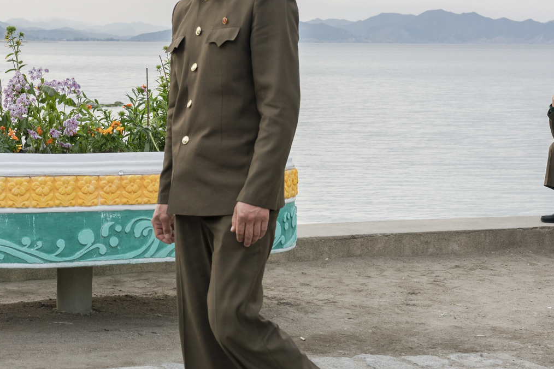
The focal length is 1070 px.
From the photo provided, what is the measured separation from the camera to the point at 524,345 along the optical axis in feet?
19.1

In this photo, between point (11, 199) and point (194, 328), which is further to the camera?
point (11, 199)

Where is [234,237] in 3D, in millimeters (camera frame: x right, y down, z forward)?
(-136, 168, 3449)

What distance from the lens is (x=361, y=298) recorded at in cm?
713

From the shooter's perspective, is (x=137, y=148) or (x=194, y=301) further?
(x=137, y=148)

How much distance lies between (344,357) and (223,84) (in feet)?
7.42

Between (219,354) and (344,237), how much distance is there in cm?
493

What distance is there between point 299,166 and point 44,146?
45.8 feet

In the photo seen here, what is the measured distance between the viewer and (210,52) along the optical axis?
11.6 feet

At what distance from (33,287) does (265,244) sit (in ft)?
14.1

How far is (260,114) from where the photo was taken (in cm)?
348

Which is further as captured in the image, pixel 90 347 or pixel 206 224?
pixel 90 347

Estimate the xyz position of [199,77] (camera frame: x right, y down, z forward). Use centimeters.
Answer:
(-25, -35, 355)

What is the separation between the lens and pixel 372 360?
5.23m

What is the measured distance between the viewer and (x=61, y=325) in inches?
243

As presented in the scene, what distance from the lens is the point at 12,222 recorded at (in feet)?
18.8

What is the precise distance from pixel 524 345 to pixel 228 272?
290 centimetres

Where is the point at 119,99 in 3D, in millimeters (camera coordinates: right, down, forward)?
(-6531, -3538, 45177)

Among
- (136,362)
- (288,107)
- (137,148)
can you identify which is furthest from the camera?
(137,148)

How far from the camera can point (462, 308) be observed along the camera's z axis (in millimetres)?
6866

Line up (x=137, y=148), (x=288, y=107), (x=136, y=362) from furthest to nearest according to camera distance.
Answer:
1. (x=137, y=148)
2. (x=136, y=362)
3. (x=288, y=107)

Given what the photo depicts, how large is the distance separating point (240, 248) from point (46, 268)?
4.23 meters

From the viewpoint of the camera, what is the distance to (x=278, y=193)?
3.45 meters
